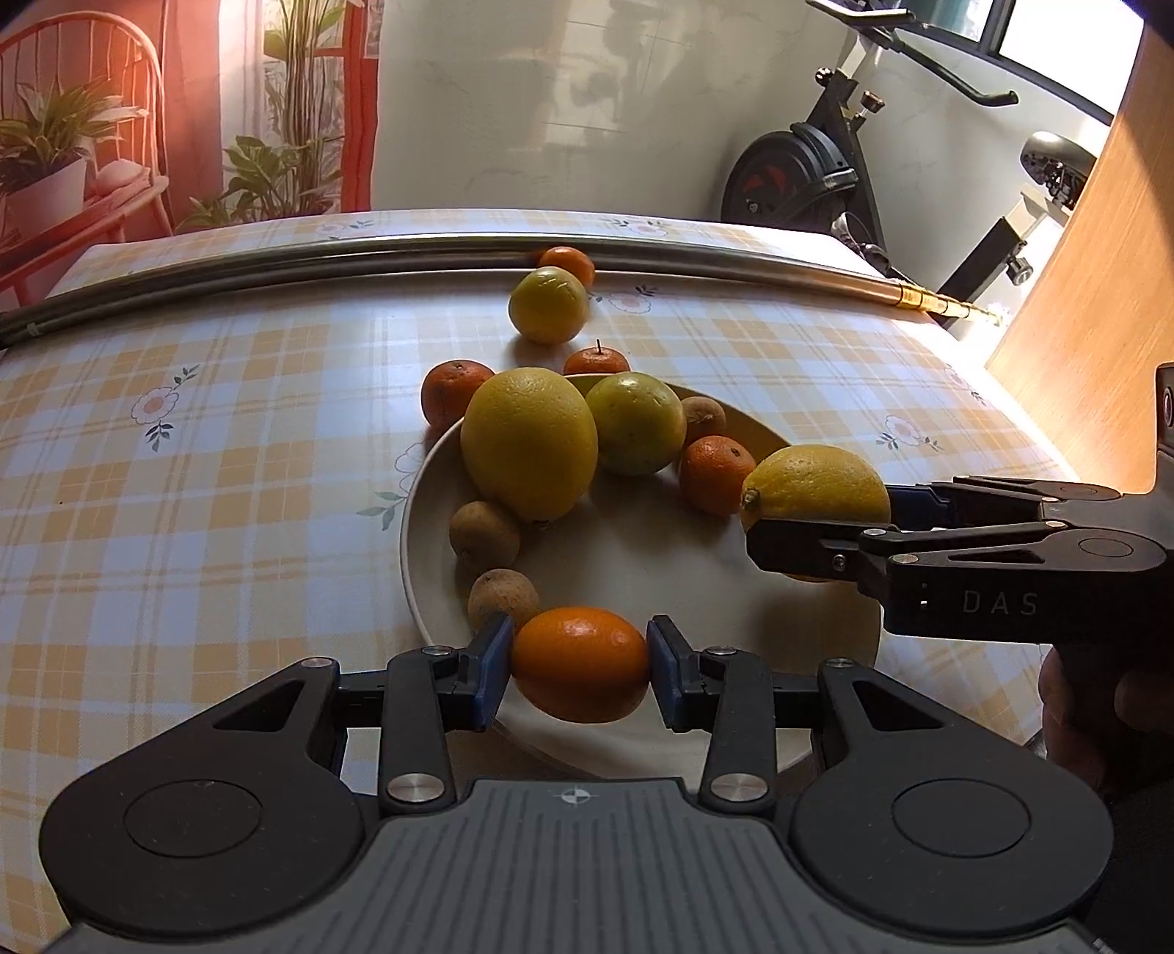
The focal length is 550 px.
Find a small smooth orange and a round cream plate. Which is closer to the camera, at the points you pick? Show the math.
Small smooth orange: at (578, 661), depth ≈ 12.6 cm
Round cream plate: at (434, 507), depth ≈ 20.5 cm
Depths: 12.6 < 20.5
Answer: small smooth orange
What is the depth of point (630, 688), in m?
0.127
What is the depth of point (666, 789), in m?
0.060
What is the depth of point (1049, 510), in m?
0.146
